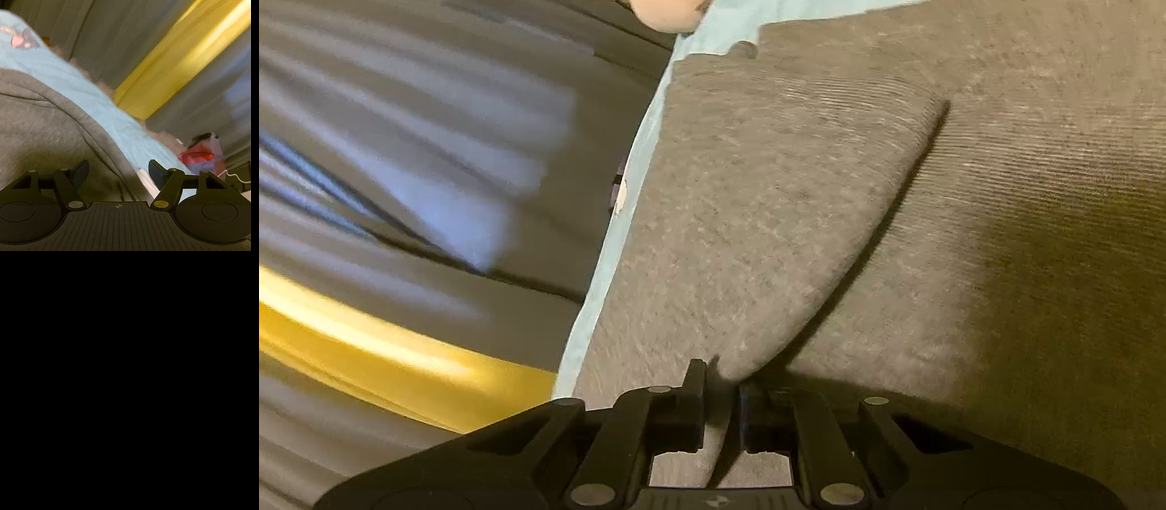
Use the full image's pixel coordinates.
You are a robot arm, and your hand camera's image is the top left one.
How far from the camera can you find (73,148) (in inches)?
6.12

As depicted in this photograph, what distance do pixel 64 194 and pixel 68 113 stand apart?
119 mm

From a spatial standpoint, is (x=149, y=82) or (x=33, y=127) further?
(x=149, y=82)

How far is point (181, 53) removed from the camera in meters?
0.733

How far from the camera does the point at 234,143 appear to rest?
114.9 centimetres

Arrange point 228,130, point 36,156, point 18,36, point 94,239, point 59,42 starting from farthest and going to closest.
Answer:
point 228,130
point 59,42
point 18,36
point 36,156
point 94,239

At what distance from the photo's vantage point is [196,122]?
3.626 ft

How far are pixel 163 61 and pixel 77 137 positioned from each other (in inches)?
31.72

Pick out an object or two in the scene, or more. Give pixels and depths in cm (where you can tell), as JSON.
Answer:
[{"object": "yellow band", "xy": [175, 63]}, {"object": "white cable", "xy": [235, 175]}, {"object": "light-blue sheet", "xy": [79, 81], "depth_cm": 26.8}]

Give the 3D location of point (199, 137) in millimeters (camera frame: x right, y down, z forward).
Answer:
(668, 102, 1184)

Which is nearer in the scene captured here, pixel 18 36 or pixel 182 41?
pixel 18 36

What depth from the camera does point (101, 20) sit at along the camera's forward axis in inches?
28.13

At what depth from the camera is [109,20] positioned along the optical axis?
2.327ft

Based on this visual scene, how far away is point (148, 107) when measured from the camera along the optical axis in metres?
1.081

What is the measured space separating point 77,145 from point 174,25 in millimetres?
833

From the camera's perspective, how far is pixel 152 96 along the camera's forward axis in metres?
1.002

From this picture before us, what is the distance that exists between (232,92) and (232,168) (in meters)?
0.890

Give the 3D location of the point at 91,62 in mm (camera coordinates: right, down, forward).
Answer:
(-242, -456, 955)
